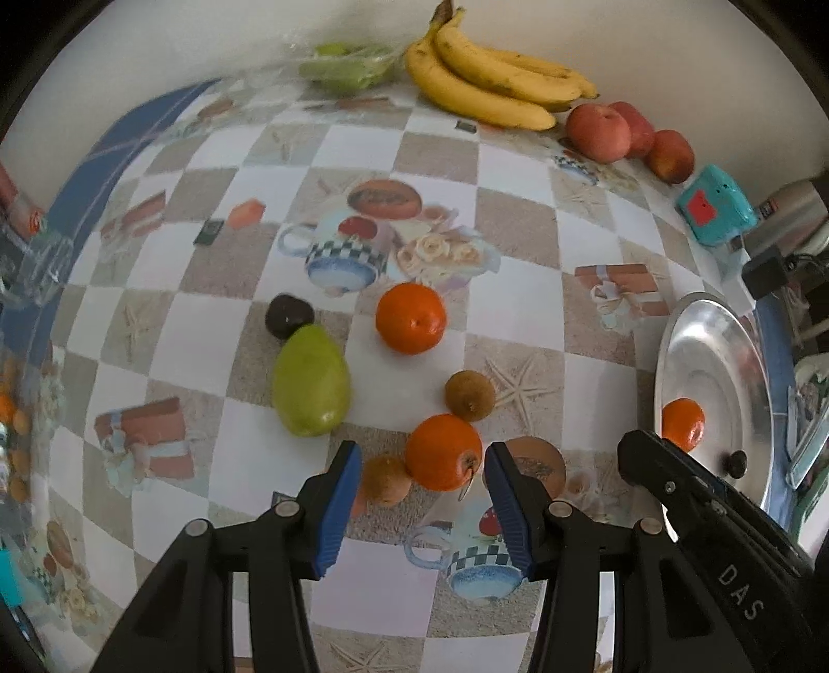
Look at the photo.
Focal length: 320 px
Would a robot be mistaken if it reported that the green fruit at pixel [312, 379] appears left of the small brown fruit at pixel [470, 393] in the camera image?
No.
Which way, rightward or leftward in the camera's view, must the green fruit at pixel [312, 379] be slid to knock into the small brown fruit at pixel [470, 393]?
Rightward.
